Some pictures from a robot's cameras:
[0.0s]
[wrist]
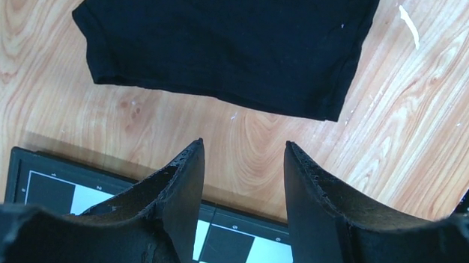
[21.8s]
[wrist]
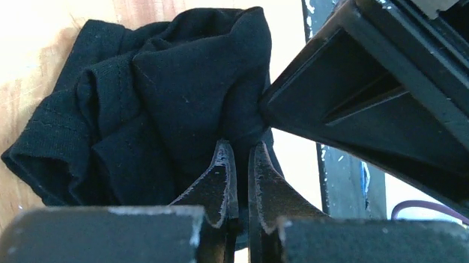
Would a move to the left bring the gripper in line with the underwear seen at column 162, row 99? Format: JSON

{"result": true}

